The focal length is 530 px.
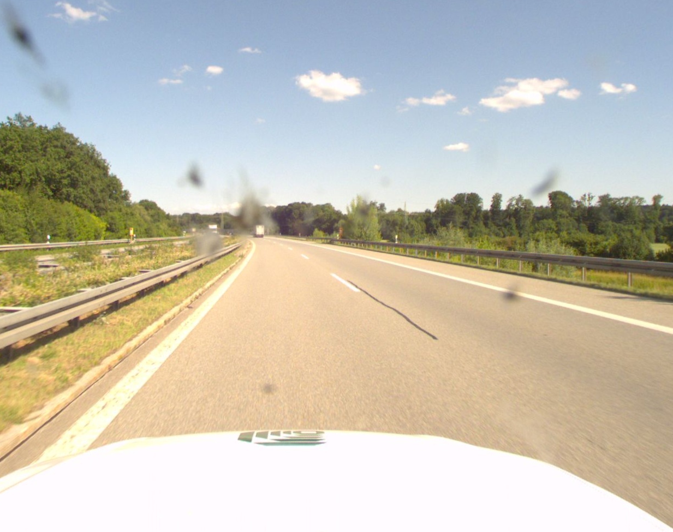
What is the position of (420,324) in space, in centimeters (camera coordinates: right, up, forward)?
(126, -91, 880)

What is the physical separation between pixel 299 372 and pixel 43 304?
2.95 metres

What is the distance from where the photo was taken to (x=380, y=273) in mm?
19637

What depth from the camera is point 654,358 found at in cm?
661

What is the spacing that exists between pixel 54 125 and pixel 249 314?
70937 mm

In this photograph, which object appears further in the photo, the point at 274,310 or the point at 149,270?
the point at 149,270

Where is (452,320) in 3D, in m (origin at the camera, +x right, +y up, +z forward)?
(1.86, -0.87, 9.25)

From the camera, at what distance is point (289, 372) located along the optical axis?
5.89 meters

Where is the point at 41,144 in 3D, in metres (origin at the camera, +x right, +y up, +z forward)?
(-35.94, 14.48, 59.45)

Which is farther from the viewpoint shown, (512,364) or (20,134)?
(20,134)

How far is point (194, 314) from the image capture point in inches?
393

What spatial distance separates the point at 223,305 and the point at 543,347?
640 centimetres

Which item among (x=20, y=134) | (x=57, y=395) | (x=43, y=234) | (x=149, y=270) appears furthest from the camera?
(x=20, y=134)

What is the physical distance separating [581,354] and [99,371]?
18.3ft

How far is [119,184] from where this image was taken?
75.3 m

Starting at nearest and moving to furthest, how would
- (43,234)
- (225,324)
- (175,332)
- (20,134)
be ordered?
1. (175,332)
2. (225,324)
3. (43,234)
4. (20,134)

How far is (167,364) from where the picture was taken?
6.13 metres

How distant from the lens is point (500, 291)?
13.6 meters

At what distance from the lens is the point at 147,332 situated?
25.4 ft

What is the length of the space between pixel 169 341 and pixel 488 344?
439 centimetres

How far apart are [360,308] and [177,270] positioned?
5.47 m

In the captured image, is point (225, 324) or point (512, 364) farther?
point (225, 324)

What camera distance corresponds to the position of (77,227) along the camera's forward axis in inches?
1908
